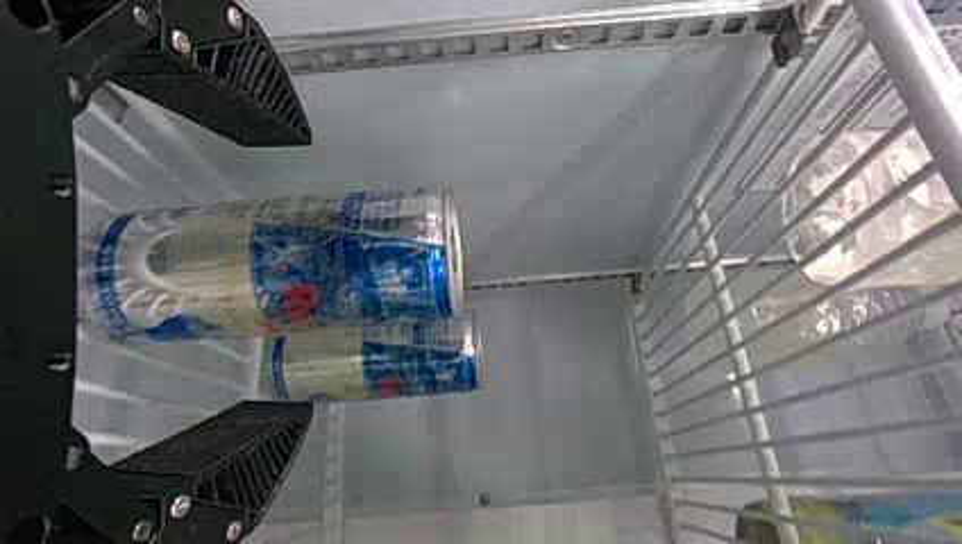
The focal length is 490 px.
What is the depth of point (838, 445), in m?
0.44
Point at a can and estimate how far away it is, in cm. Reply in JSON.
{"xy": [404, 359], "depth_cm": 29.4}
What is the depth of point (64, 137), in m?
0.08
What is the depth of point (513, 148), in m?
0.27
